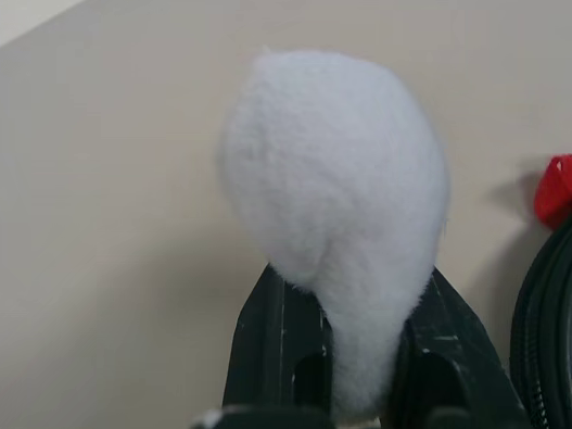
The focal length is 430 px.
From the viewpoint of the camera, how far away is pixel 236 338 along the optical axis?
6.3 cm

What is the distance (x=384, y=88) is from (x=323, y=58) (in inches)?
0.44

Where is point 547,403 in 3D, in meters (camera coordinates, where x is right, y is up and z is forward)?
(0.067, -0.049, 0.107)

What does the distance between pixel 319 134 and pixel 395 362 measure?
36 mm

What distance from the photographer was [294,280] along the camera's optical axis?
0.068 metres

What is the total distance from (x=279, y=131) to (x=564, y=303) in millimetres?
104

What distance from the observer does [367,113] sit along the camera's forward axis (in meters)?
0.062

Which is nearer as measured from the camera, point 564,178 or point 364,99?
point 364,99

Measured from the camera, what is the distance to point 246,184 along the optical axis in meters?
0.065

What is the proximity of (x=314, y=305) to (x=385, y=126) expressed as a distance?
0.096 feet

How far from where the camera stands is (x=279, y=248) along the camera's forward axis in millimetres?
66

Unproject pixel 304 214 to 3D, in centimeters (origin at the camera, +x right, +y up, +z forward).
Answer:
(0.3, 0.0, 6.2)

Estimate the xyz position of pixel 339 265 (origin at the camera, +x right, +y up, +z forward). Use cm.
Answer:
(0.8, -0.7, 6.3)

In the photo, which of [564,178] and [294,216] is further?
[564,178]

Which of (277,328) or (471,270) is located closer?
(277,328)

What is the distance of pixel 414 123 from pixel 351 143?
0.013 meters

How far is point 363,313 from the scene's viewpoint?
63mm

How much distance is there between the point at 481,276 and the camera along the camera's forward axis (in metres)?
0.145

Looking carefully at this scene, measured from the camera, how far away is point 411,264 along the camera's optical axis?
0.206 feet

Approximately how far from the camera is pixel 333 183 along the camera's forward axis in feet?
0.196
